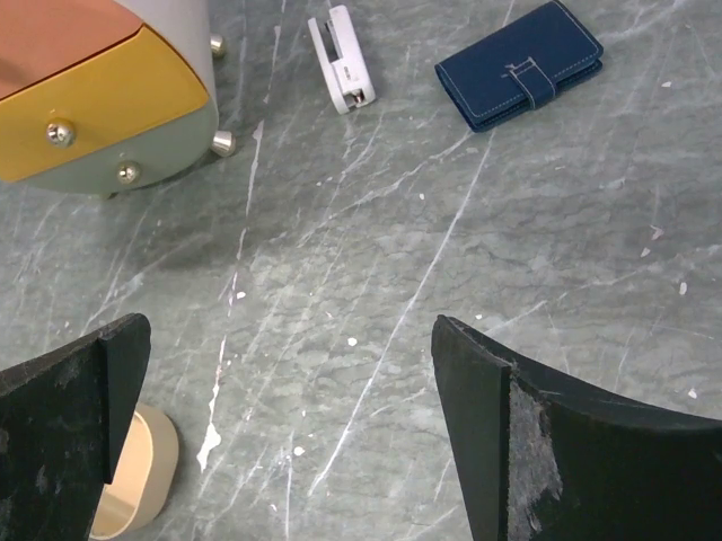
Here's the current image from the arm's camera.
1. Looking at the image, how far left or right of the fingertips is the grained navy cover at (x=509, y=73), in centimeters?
16.1 cm to the right or so.
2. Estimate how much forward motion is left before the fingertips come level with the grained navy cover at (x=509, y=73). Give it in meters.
Estimated 0.279 m.
